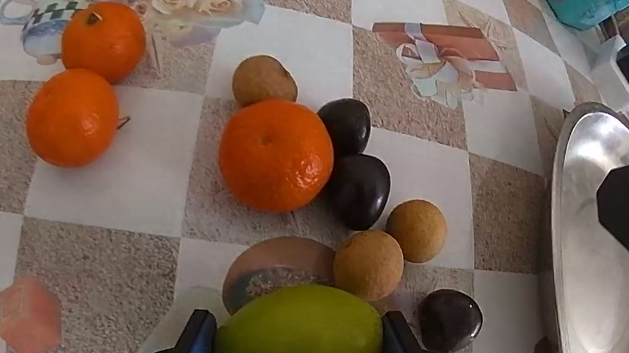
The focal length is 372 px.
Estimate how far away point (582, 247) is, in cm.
19.4
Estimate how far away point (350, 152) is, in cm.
14.4
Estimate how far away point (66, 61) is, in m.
0.12
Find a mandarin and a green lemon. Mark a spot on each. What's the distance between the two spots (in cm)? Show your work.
Mandarin: pixel (276, 156), depth ≈ 11.8 cm
Green lemon: pixel (299, 341), depth ≈ 10.3 cm
Offset across the image ≈ 5.6 cm
Depth offset = 11.8 - 10.3 = 1.5 cm
Straight-line distance = √(offset across the image² + depth offset²) = √(5.6² + 1.5²) = 5.8 cm
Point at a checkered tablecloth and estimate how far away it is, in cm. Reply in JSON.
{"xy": [311, 37], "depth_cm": 17.1}
